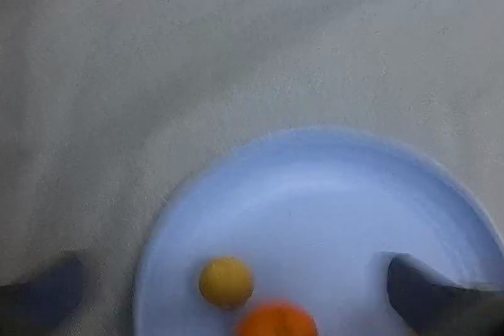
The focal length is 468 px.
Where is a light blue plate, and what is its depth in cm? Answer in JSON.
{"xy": [315, 201], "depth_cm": 25.4}
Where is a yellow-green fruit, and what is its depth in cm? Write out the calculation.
Location: (226, 281)
Edge pixels: (198, 283), (253, 283)
Apparent size = 253 - 198 = 55 px
True size ~ 2.6 cm
Depth = focal length * true size / apparent size = 468 * 2.6 / 55 = 22.1 cm
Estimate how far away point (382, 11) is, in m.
0.35
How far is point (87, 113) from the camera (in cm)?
29.1
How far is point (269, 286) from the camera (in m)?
0.23
